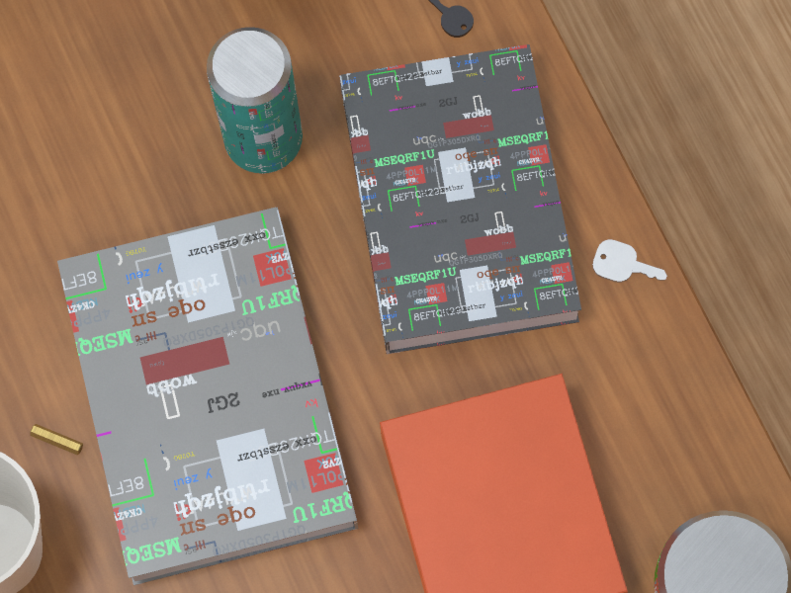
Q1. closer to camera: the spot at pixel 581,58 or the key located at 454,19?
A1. key located at 454,19

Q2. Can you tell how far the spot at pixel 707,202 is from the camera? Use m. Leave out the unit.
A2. 2.34

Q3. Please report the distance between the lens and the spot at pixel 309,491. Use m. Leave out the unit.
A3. 1.60

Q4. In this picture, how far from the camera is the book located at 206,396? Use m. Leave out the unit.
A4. 1.62

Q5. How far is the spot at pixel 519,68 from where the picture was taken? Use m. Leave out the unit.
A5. 1.68

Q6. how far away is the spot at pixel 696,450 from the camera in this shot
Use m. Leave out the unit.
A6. 1.63

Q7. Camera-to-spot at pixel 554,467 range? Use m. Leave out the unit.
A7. 1.59

